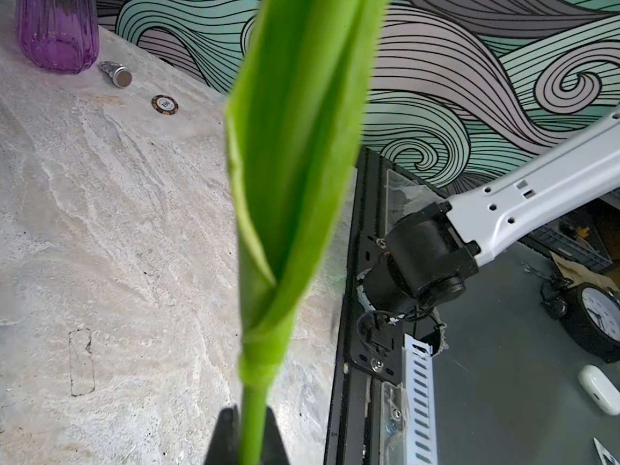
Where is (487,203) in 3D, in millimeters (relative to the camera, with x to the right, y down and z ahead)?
(173, -28, 401)

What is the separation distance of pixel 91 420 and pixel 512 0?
700mm

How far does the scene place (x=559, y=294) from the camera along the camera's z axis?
28.28 inches

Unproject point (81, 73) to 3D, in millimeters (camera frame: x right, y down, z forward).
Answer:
(-337, -220, 475)

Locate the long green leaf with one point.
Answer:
(299,109)

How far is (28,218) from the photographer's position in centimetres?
33.7

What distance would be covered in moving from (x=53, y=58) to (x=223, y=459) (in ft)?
1.858

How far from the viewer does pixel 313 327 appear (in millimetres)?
449

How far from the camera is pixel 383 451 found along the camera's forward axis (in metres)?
0.409

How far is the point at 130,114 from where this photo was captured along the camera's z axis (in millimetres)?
481

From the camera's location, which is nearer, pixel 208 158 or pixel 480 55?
pixel 208 158

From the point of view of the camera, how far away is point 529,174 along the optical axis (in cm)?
39.2

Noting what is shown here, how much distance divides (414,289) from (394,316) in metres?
0.065

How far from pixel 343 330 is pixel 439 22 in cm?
45.1

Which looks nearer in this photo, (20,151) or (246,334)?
(246,334)

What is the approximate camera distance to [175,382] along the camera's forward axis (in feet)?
1.100

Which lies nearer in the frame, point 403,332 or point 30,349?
point 30,349

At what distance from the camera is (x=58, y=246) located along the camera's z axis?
1.114ft
